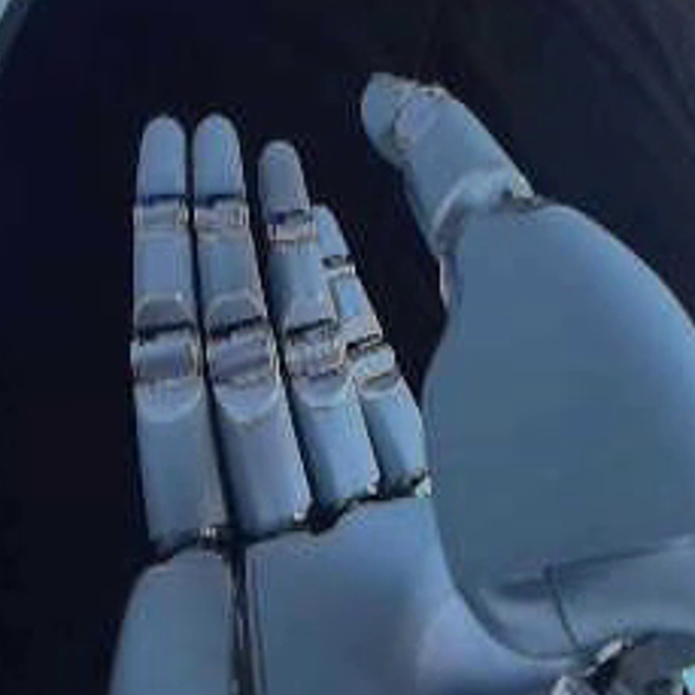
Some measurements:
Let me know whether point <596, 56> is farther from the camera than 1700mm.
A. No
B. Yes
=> A
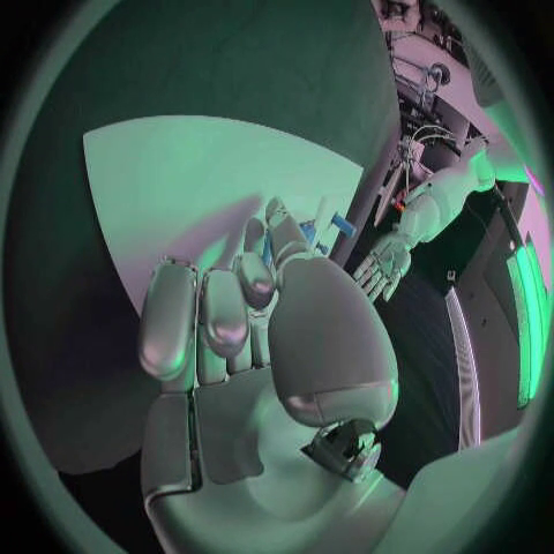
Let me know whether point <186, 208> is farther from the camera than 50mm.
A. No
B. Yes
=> B
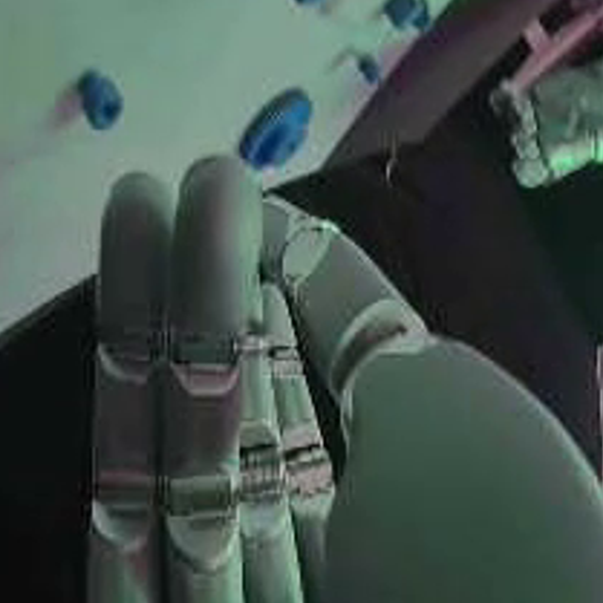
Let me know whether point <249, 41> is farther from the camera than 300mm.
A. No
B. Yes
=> A
